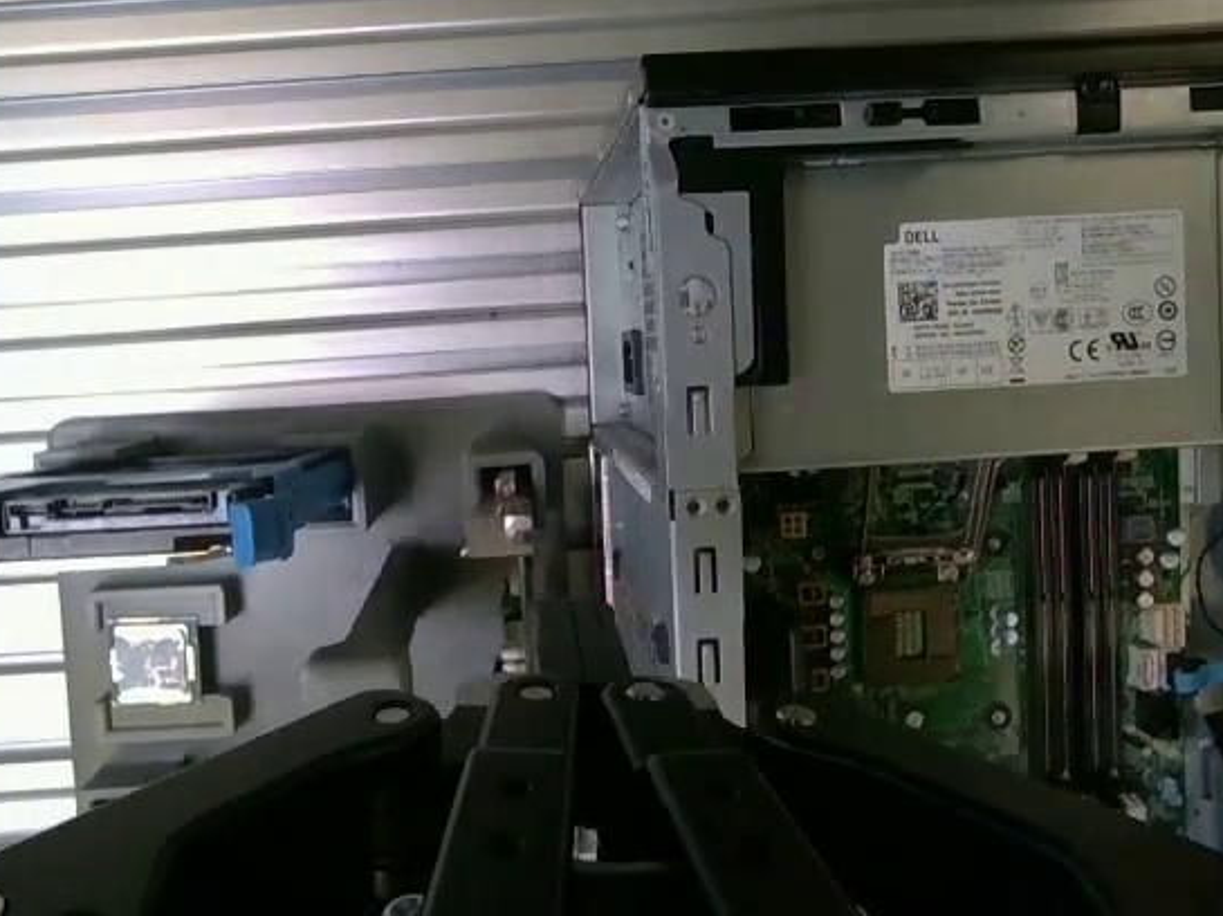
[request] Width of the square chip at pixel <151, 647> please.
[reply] 1.4 inches.
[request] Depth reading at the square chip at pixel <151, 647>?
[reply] 14.3 inches.
